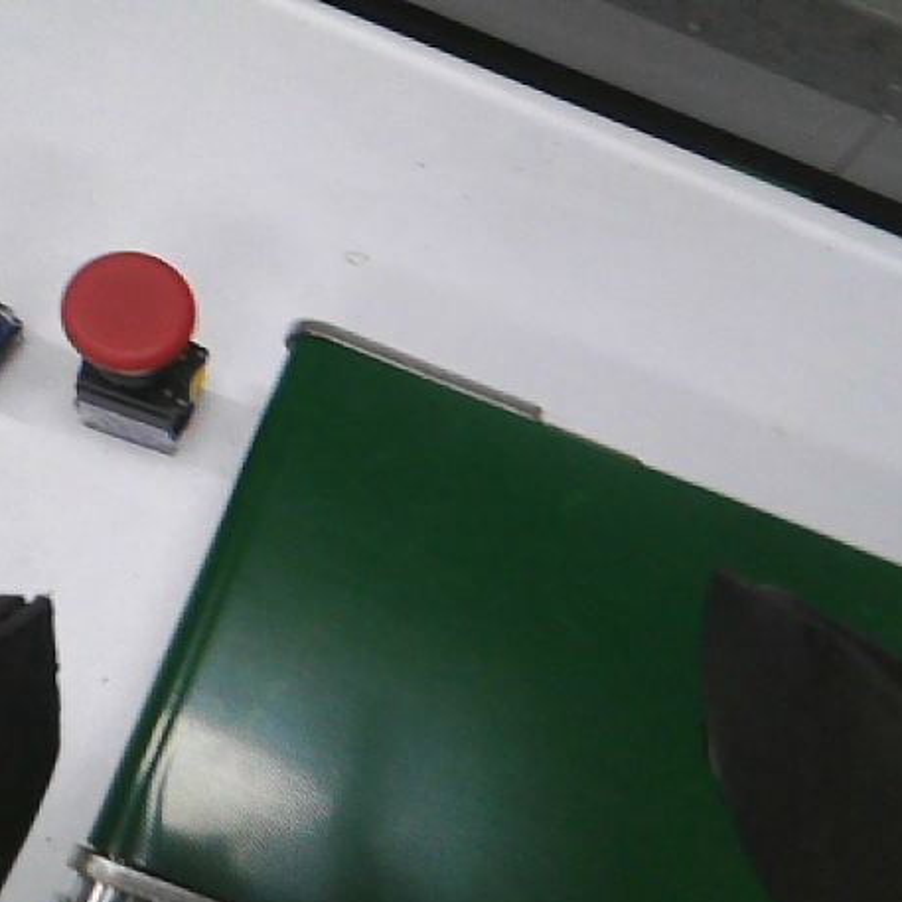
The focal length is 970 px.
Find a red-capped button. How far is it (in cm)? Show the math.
Pixel: (129, 310)
Opposite edges: (62, 311), (194, 311)
Size in the image = 194 - 62 = 132 px
Real size ≈ 3.7 cm
Depth = focal length × real size / size in the image = 970 × 3.7 / 132 = 27.2 cm
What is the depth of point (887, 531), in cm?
37.9
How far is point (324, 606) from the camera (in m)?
0.26
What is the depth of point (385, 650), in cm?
26.3
